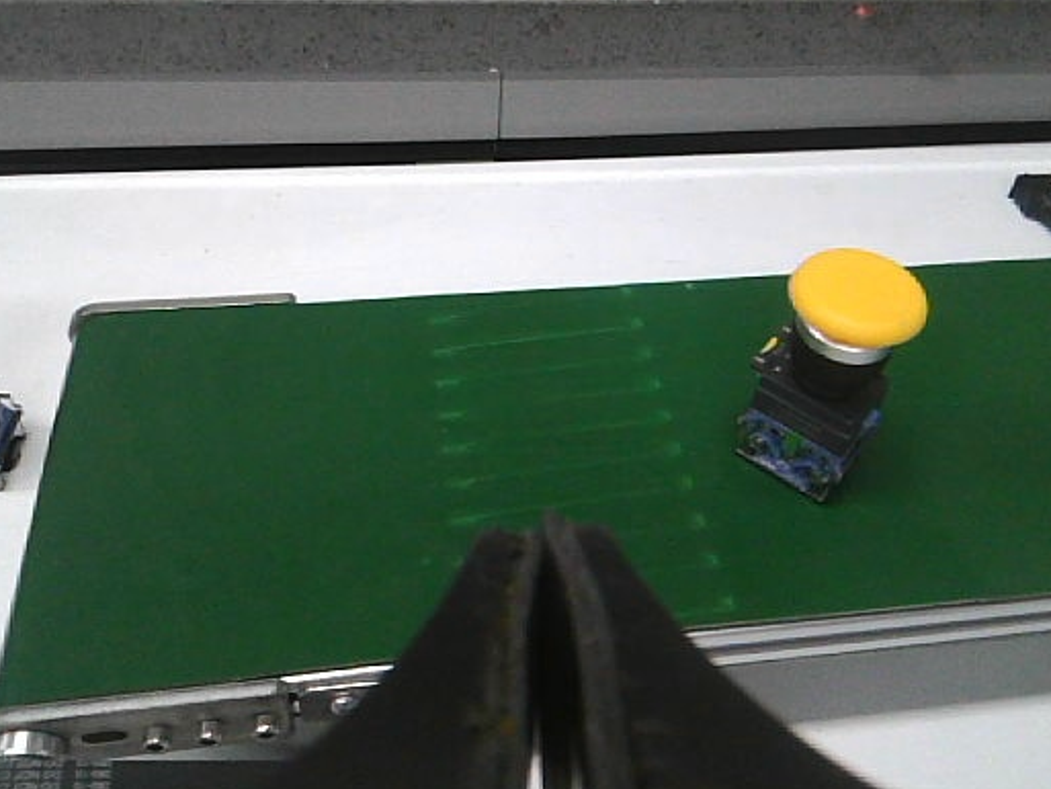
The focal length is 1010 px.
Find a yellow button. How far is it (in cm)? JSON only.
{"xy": [857, 296], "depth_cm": 29.4}
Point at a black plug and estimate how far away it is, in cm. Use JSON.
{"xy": [1035, 193], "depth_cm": 55.9}
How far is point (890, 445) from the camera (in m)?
0.35
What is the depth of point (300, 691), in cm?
27.6
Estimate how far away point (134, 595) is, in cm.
29.1
